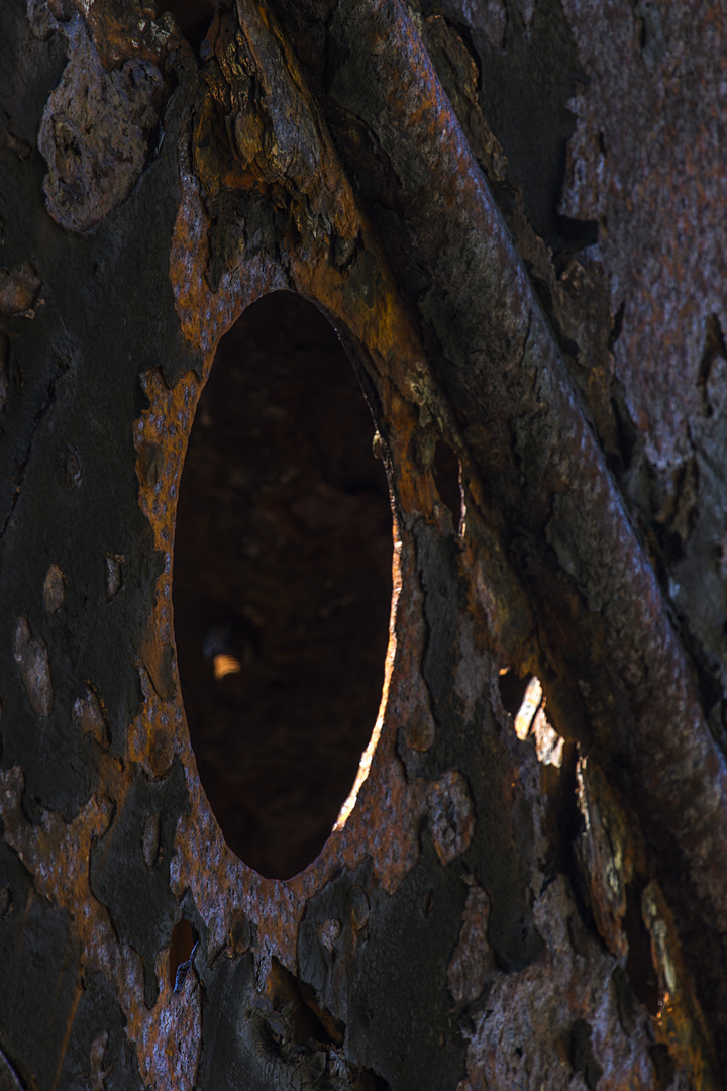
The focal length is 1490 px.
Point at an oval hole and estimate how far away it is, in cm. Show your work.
Pixel: (282, 585)
Edge pixels: (277, 877), (286, 292)
Size in pixels = √((286 - 277)² + (877 - 292)²) = 585 px
True size ≈ 30.0 cm
Distance = focal length · true size / size in pixels = 1490 · 30.0 / 585 = 76.4 cm
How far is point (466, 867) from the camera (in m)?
0.39
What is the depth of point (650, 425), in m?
0.46
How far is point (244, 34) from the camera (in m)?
0.32
